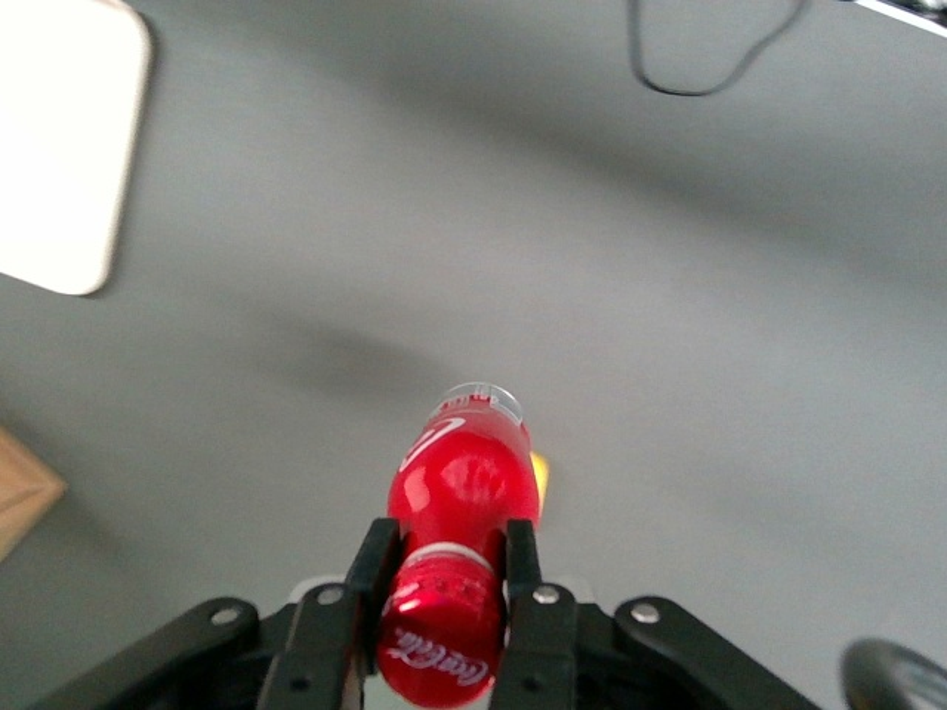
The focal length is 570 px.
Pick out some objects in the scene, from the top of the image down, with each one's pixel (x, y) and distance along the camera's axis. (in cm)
thin black cable: [637, 61], 46.7 cm
white rectangular board: [74, 73], 48.8 cm
yellow object: [540, 468], 54.8 cm
brown wooden block: [28, 488], 55.1 cm

